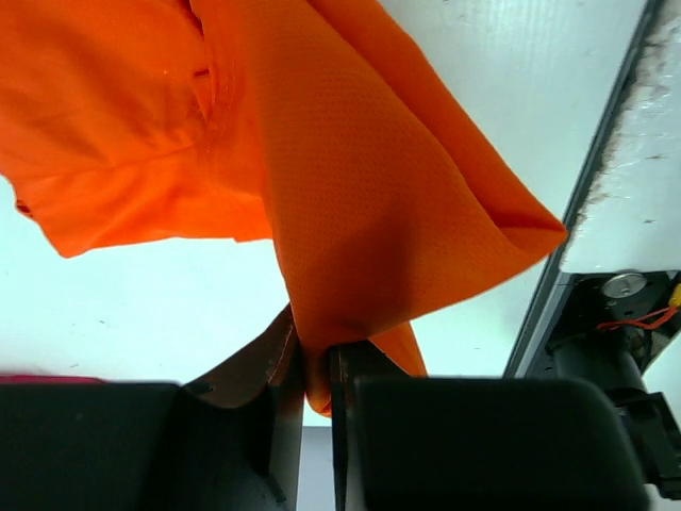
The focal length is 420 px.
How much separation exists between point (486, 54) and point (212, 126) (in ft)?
0.477

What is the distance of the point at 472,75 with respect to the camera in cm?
21.5

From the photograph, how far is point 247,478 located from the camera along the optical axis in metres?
0.062

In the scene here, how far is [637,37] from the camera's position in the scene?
7.73 inches

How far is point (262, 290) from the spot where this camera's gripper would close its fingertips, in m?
0.225

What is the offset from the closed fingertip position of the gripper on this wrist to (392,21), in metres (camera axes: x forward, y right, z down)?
(0.011, 0.027, -0.110)

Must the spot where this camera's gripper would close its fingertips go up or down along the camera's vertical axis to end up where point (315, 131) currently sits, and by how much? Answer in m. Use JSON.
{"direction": "up", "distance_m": 0.052}

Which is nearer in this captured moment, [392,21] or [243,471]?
[243,471]

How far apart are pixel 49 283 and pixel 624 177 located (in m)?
0.462

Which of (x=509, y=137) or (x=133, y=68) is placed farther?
(x=509, y=137)

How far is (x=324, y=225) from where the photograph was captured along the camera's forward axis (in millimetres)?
112

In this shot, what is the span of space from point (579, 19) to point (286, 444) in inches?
8.70

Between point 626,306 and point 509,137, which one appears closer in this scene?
point 509,137

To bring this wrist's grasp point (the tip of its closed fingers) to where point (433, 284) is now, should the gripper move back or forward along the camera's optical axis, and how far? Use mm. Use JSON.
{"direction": "back", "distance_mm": 30}

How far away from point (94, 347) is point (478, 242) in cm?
48.2

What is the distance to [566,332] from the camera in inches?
14.63

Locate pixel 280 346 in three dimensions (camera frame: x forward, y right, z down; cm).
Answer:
(10.1, -1.4, 2.1)

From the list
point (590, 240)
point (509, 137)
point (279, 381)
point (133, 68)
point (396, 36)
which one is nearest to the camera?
point (279, 381)

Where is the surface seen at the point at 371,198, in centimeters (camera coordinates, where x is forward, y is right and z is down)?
(11.0, 0.9, -1.7)

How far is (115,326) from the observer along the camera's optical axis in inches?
16.79

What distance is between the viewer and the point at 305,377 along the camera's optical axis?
0.394 feet

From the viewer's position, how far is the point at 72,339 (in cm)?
45.3

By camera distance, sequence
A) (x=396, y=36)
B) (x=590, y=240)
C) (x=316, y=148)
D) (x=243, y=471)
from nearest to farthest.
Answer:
(x=243, y=471), (x=316, y=148), (x=396, y=36), (x=590, y=240)

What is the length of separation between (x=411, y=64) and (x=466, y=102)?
0.086 meters

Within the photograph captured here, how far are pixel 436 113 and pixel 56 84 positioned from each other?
0.647 feet

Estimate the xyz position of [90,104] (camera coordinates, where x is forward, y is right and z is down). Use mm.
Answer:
(220, -131, -84)

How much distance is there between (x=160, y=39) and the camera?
200 millimetres
